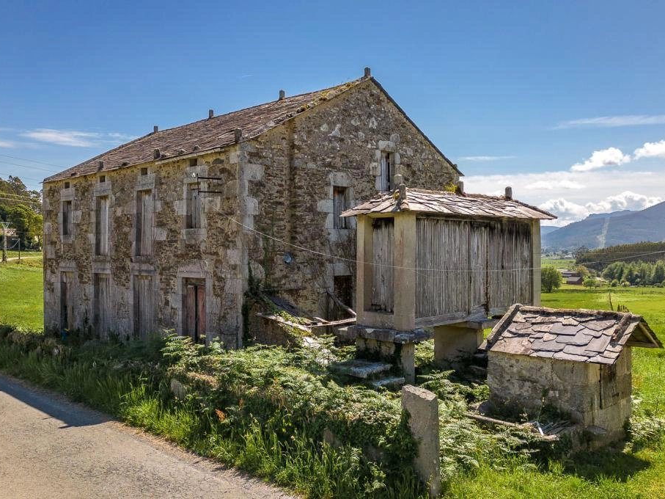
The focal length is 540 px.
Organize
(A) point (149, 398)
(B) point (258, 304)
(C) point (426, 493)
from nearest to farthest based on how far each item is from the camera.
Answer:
(C) point (426, 493)
(A) point (149, 398)
(B) point (258, 304)

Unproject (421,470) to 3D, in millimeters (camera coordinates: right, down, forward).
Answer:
(984, 2452, 5993)

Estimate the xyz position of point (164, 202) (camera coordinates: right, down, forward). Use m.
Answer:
(-4.54, -1.28, 14.52)

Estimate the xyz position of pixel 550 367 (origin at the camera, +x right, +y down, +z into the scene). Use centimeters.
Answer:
(318, 172, 792)

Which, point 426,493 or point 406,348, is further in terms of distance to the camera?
point 406,348

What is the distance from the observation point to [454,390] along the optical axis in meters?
9.41

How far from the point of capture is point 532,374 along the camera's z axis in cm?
809

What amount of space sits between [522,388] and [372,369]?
2429mm

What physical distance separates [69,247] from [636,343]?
1731cm

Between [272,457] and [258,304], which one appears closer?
[272,457]

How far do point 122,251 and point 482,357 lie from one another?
35.6ft

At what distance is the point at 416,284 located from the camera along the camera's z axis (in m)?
10.1

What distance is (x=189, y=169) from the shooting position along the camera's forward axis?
13755mm

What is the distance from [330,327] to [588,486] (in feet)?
25.1

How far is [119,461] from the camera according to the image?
7.23 meters

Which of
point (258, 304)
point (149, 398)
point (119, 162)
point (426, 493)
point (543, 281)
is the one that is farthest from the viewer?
point (543, 281)

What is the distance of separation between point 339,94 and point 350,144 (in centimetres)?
136

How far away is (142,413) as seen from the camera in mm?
8668

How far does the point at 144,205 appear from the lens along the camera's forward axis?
15.6m

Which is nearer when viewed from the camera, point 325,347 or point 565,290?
point 325,347

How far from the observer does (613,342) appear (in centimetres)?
748

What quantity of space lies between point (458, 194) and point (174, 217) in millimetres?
7336

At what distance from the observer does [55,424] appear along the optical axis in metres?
8.79
